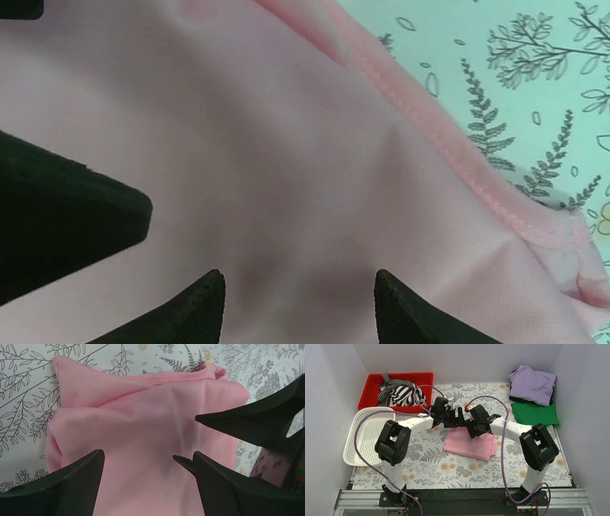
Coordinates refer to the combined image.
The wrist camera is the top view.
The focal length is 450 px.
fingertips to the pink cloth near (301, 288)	1.4 cm
